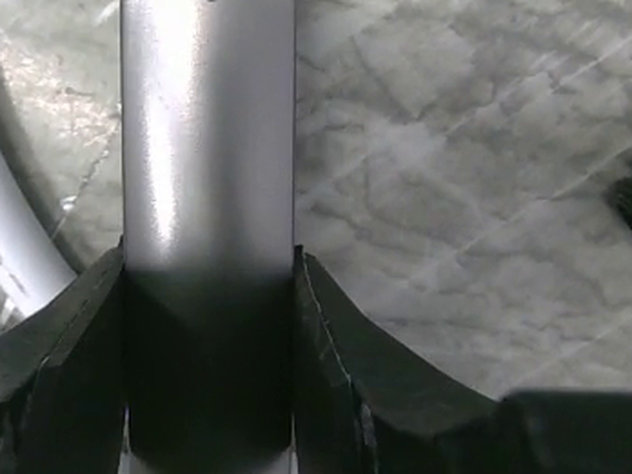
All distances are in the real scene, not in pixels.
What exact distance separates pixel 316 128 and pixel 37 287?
0.066m

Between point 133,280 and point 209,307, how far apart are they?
1.5cm

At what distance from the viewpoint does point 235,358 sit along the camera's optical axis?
0.128 m

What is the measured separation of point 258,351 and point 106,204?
0.048 metres

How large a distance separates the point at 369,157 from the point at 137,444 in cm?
7.2

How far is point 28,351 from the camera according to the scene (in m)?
0.089

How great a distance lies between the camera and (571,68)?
145 mm

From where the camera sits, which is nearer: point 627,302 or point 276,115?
point 276,115

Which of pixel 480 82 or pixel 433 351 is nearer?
pixel 480 82

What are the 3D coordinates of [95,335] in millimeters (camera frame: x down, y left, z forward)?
(15, 33, 104)

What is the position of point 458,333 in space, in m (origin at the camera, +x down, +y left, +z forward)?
(0.021, -0.031, 0.164)

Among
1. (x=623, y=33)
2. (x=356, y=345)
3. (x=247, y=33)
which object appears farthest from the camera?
(x=623, y=33)

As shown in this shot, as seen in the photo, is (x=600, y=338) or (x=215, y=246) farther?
(x=600, y=338)

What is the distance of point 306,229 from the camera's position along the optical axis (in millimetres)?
154

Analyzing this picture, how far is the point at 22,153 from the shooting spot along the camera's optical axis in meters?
0.145

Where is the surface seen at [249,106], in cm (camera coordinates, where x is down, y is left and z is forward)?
(-2.3, 1.2, 12.2)

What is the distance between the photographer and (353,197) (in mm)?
152

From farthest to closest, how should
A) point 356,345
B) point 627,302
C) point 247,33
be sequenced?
point 627,302
point 247,33
point 356,345

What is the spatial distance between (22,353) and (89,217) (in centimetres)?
6.6

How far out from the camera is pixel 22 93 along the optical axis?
140 mm

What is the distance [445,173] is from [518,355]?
4.6cm

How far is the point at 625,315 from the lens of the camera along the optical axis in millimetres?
165

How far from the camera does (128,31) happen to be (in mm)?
120
